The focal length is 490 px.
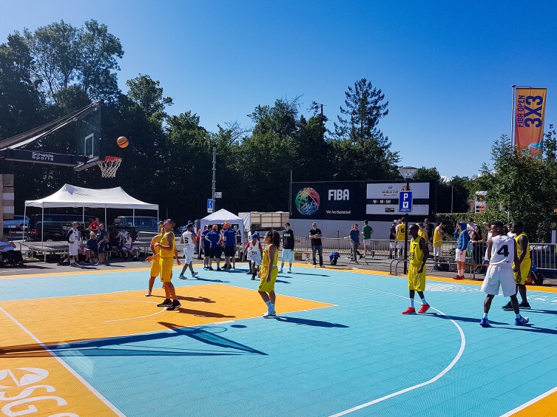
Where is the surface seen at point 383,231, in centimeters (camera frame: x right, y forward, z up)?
(645, 3018, -139)

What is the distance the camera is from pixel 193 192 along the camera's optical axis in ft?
167

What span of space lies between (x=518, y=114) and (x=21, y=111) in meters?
39.0

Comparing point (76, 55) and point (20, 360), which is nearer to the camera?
point (20, 360)

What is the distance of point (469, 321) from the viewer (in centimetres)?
1013

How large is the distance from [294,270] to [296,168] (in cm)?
3962

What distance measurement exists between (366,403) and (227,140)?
192 ft

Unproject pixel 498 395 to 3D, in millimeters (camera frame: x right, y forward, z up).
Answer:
(2648, 5905, -2253)

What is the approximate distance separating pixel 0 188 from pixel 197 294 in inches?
356

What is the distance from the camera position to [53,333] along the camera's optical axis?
859 centimetres

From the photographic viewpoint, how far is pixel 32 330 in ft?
28.6

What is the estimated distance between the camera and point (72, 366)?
6.72 metres

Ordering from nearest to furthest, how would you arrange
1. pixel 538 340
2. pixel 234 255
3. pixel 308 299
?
1. pixel 538 340
2. pixel 308 299
3. pixel 234 255

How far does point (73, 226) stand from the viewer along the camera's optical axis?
2067cm

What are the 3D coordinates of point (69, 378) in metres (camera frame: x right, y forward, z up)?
(-2.66, 6.24, -2.16)

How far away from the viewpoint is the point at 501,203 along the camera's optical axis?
20880 millimetres

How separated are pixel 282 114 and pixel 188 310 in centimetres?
6100

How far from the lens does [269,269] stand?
1014cm

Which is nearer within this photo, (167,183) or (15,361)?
(15,361)

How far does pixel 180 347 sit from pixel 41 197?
134ft

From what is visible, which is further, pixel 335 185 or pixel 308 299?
pixel 335 185

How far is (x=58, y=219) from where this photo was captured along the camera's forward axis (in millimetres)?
35190

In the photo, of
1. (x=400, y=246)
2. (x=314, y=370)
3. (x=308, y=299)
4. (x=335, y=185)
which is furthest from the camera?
(x=335, y=185)
